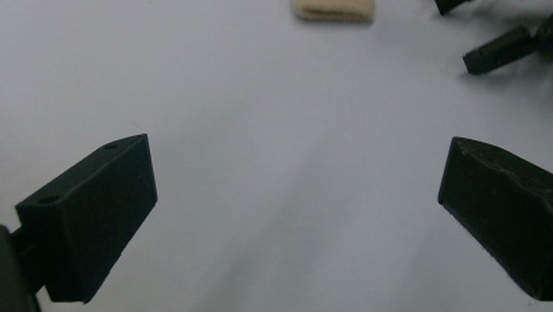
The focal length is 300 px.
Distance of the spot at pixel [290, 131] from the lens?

roughly 206 mm

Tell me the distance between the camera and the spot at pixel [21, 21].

roughly 266 mm

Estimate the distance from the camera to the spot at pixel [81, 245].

roughly 59 mm

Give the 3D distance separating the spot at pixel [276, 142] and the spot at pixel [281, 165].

roughly 18 mm

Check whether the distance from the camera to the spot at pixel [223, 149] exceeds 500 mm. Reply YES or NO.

NO

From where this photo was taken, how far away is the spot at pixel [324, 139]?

roughly 203 mm

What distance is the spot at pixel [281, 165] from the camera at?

roughly 193 mm

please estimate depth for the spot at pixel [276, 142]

roughly 202 mm

